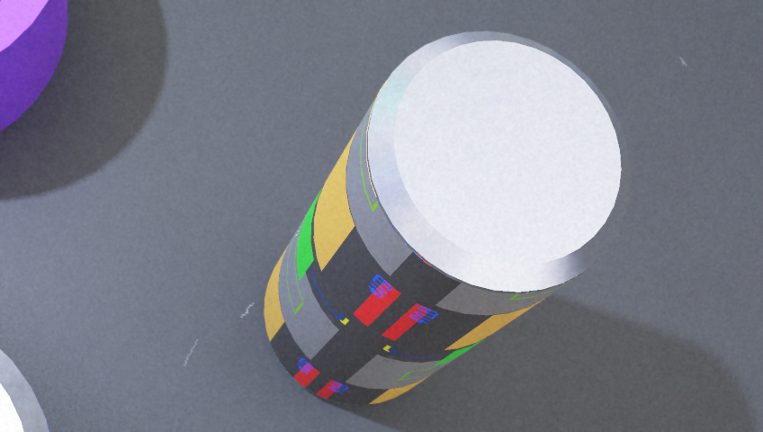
The can at (447, 216) lies at roughly 9 inches from the camera.
The camera's distance to point (13, 11) is greater than its distance to point (390, 126) by 3 inches.
In the real scene, point (453, 237) and point (13, 11) are separated by 6 inches, point to point.
The distance between the camera and point (73, 360) comes out to 13 inches.
The distance of point (386, 157) from point (73, 360) is about 6 inches.
Seen from the camera, point (453, 237) lies at a depth of 9 inches.
Comparing point (372, 301) and point (495, 252), the more distant object is point (372, 301).
As the crow flies, point (390, 126) to point (372, 301) is 2 inches.
